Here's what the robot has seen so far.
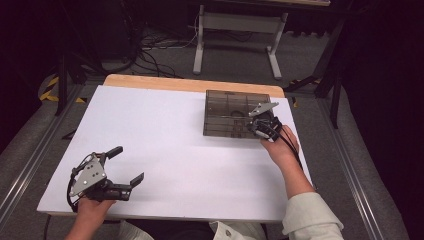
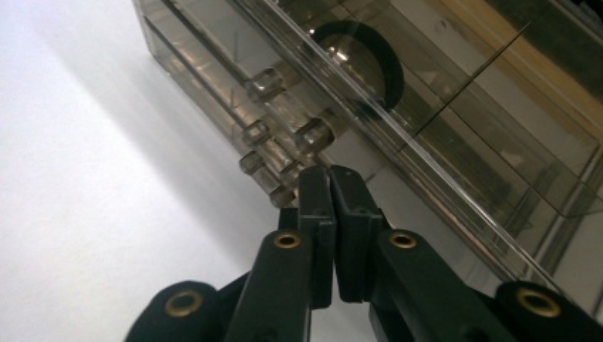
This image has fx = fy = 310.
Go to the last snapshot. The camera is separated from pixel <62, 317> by 14.4 cm.
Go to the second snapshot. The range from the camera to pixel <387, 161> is 9.1 cm.
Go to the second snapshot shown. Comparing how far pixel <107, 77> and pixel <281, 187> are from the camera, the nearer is pixel <281, 187>.
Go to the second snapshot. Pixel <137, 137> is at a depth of 18.1 cm.
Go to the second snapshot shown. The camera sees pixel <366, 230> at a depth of 7.5 cm.
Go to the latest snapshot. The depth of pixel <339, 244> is 7.8 cm.
